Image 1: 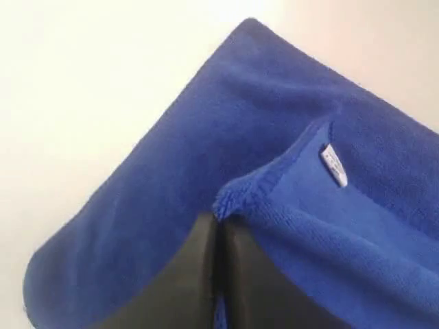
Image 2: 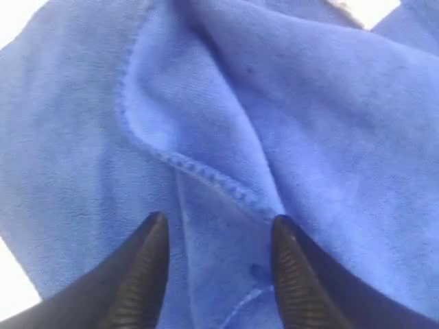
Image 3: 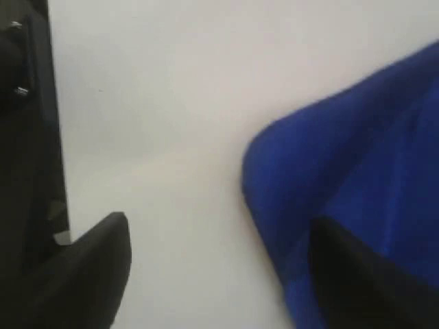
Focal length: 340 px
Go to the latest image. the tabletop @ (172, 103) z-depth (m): 0.240
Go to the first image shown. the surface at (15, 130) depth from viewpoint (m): 0.310
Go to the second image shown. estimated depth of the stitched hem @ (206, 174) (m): 0.144
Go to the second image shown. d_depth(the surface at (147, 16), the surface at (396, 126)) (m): 0.025
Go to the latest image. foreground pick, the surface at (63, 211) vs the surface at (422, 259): surface at (422, 259)
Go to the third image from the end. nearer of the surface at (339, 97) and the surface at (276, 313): surface at (276, 313)
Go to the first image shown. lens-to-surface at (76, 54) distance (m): 0.315
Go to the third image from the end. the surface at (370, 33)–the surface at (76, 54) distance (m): 0.252
